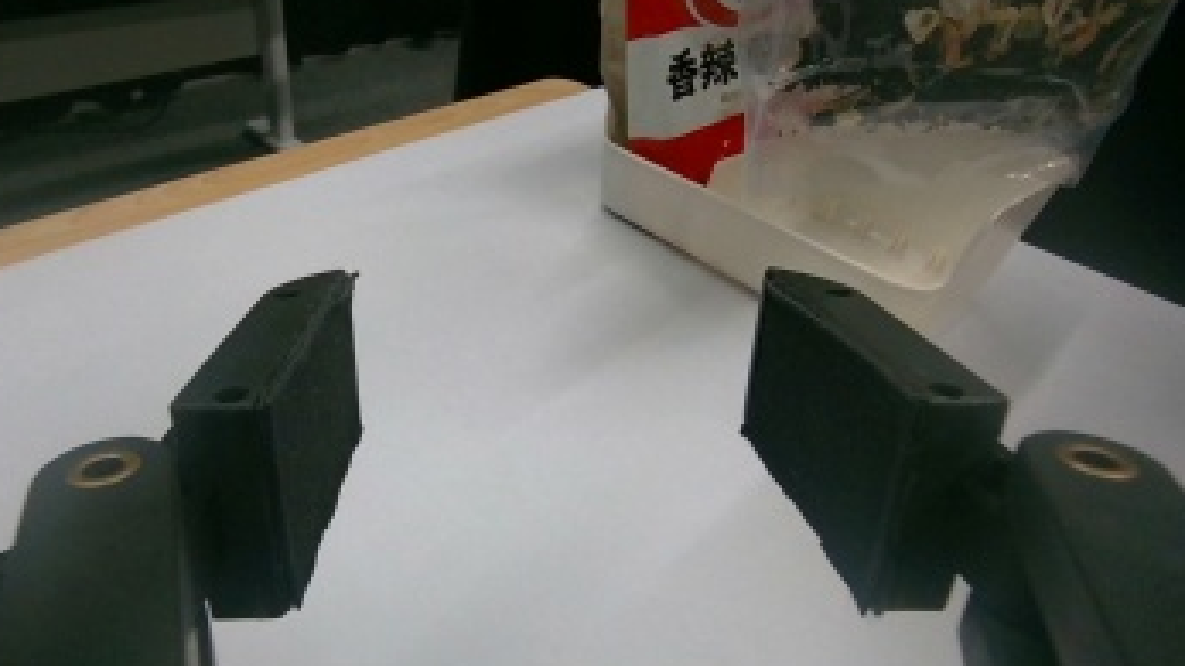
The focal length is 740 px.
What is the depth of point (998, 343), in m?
0.43
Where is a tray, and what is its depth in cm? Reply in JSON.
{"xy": [742, 227], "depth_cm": 41.3}
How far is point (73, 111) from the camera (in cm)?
196.8
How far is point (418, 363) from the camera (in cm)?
36.2
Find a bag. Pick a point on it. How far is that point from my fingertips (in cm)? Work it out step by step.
Where the fingertips would meet: at (541, 326), depth ≈ 10.8 cm
Bag: at (882, 52), depth ≈ 27.2 cm
Ahead = object depth - fingertip depth = 27.2 - 10.8 = 16.4 cm
Right of the fingertips ≈ 13.3 cm
Down from the fingertips ≈ -10.8 cm
Distance = √(ahead² + right² + down²) = √(16.4² + 13.3² + (-10.8)²) = 23.7 cm
